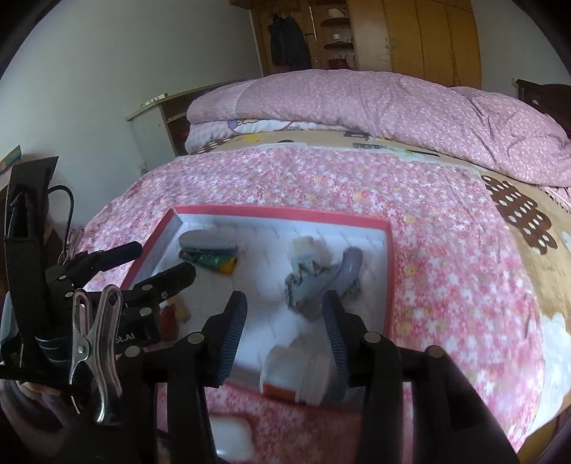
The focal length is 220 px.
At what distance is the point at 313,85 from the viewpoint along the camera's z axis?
1.923 ft

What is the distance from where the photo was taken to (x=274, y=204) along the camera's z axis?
0.31 meters

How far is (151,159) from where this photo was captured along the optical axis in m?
1.35

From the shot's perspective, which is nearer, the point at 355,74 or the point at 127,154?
the point at 355,74

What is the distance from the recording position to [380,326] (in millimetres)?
166

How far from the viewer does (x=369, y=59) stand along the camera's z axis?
1.77m

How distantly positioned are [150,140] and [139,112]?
229 millimetres

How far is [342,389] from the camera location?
124mm

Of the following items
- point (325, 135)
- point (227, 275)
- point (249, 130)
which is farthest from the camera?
point (249, 130)

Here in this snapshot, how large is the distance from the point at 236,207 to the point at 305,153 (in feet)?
0.85

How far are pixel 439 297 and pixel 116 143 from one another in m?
1.79

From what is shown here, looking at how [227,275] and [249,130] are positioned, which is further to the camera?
[249,130]

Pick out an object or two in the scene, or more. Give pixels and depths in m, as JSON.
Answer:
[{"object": "grey plug", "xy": [307, 286], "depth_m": 0.199}, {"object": "white jar", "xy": [296, 374], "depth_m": 0.123}]

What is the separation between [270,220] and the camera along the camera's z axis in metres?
0.25

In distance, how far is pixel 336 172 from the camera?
357 mm

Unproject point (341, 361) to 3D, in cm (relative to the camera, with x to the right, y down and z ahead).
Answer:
(2.1, 4.7, 7.3)

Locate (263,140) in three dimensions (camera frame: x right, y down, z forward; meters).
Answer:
(-0.070, -0.309, 0.630)

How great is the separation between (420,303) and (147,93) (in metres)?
1.99
